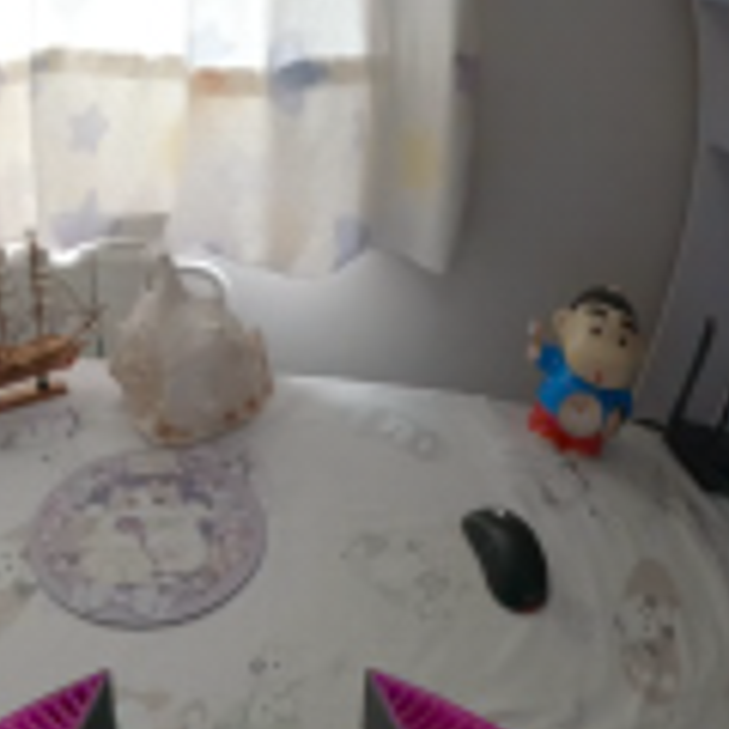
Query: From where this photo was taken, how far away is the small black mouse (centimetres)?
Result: 47.1cm.
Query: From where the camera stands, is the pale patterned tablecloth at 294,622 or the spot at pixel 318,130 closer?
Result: The pale patterned tablecloth at 294,622.
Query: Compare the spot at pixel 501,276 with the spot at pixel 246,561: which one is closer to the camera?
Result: The spot at pixel 246,561.
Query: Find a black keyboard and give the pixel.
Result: No black keyboard in view.
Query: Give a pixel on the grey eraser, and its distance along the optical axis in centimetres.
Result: No grey eraser in this image.
